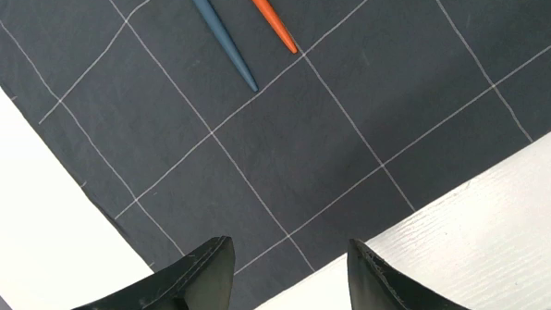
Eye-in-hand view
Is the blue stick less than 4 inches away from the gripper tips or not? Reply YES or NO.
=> NO
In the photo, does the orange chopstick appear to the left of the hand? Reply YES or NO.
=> YES
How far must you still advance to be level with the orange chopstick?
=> 7.0 inches
